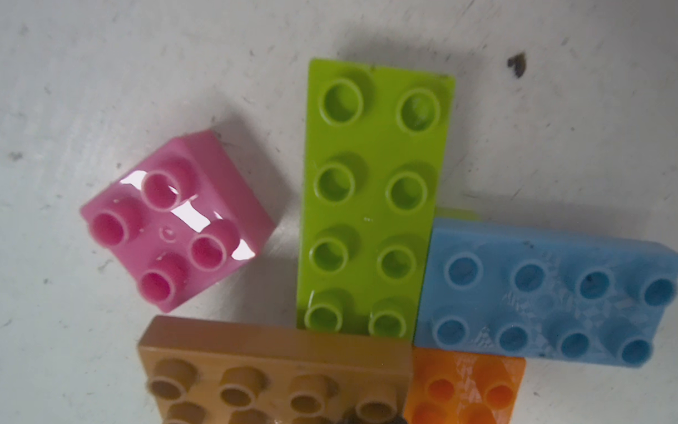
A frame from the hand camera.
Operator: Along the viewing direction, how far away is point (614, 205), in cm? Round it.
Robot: Approximately 11 centimetres
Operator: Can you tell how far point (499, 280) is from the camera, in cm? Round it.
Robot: Approximately 9 centimetres
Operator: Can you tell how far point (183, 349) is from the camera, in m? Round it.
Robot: Approximately 0.09 metres
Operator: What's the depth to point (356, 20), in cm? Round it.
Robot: Approximately 9 centimetres
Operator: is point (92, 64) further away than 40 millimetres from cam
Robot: Yes
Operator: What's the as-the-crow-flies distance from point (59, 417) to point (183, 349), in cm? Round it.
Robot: Approximately 8 centimetres
